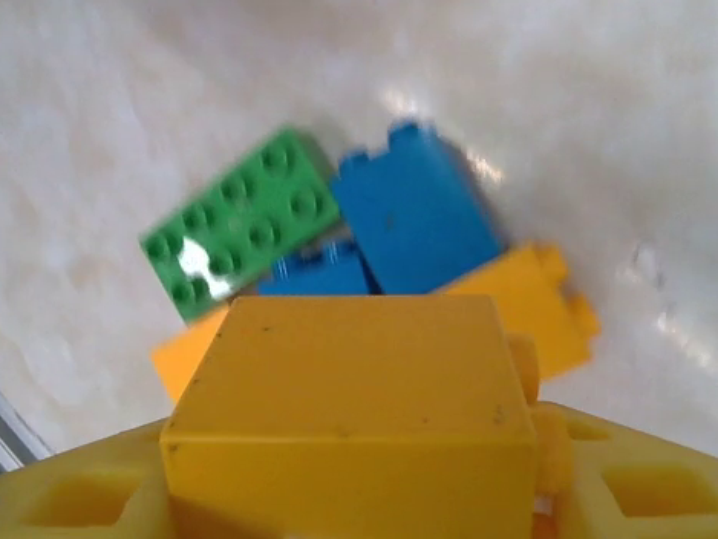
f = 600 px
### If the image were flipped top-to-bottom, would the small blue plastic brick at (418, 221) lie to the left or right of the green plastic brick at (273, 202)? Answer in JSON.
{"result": "right"}

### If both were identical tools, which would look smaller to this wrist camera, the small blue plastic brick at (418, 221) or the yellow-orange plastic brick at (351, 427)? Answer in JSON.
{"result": "the small blue plastic brick"}

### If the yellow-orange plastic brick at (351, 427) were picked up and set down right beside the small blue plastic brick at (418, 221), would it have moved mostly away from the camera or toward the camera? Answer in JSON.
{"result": "away from the camera"}

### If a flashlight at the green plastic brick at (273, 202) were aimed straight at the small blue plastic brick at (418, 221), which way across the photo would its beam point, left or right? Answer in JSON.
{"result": "right"}

